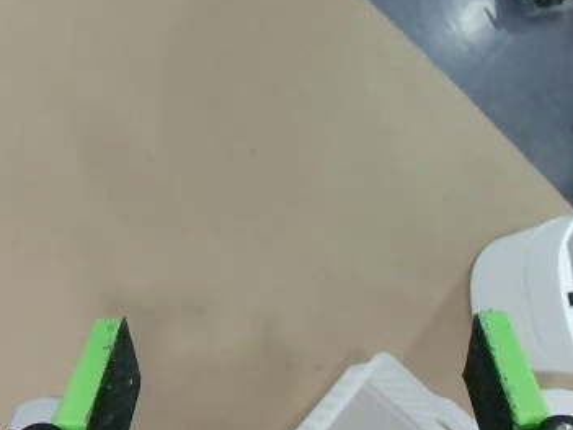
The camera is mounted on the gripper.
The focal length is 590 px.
Estimate the distance between the camera and the white bin at (557, 298). In cm, please. Answer in JSON.
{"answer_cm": 41.5}

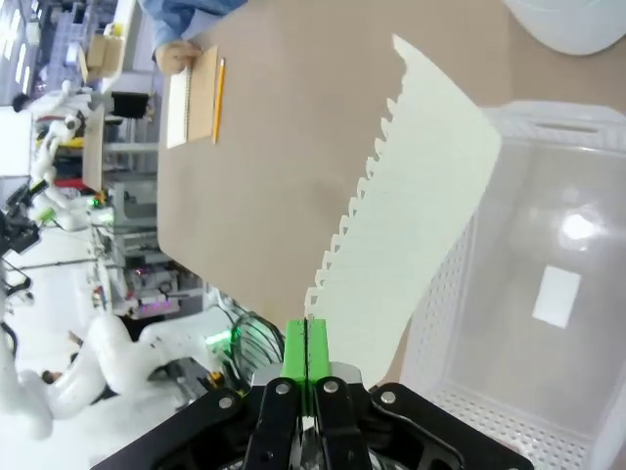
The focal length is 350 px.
Estimate the distance between the camera and the spot at pixel (165, 49). In cm, please. Answer in JSON.
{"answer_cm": 70.2}

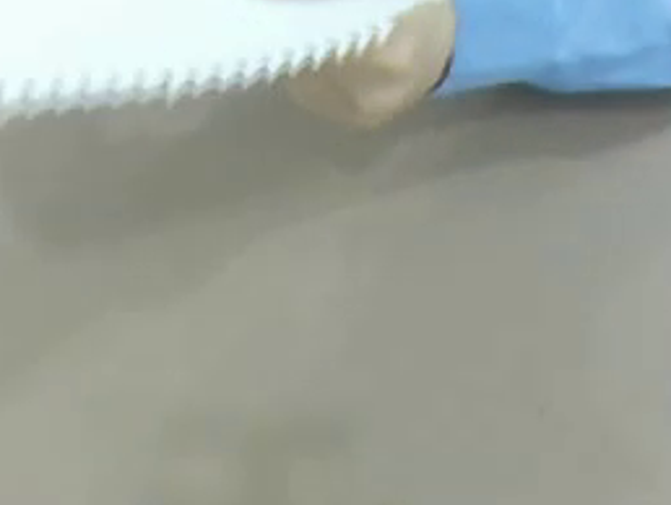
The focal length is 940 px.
Estimate the distance between the camera and the spot at pixel (615, 68). In cm, please. Answer in JSON.
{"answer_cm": 44.6}

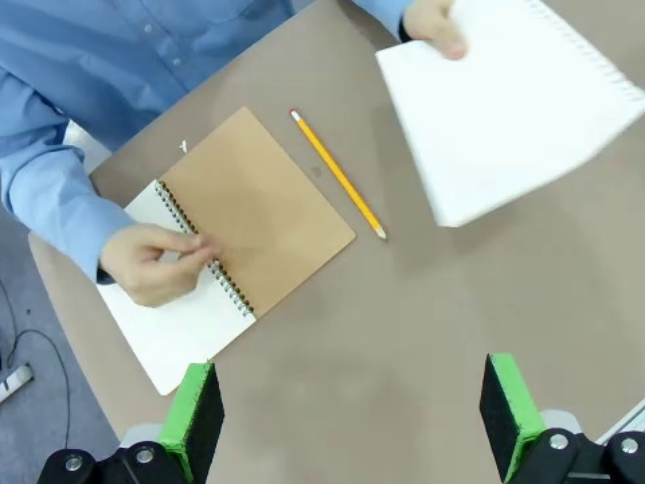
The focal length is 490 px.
Estimate the distance between the camera and the notebook at (219, 246). In cm, please. Answer in JSON.
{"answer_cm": 52.6}

